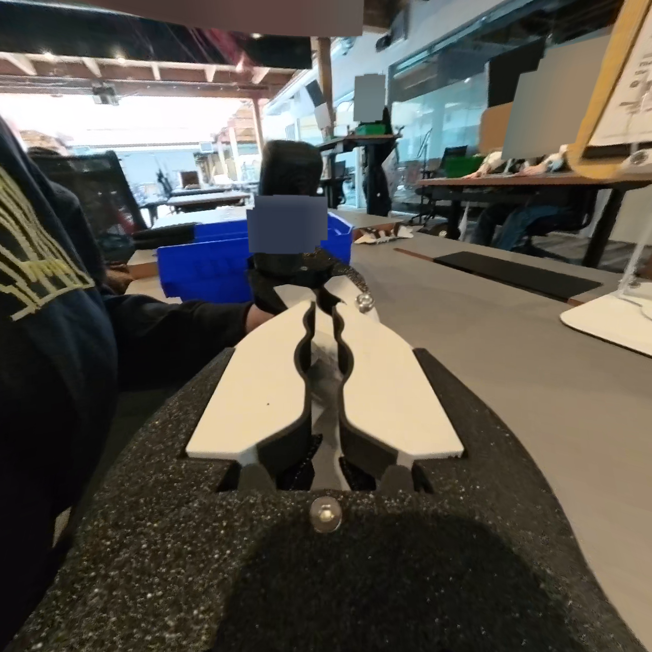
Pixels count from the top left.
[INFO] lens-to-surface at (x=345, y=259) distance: 43.0cm
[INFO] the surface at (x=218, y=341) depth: 27.0cm
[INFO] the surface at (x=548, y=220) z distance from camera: 194.8cm
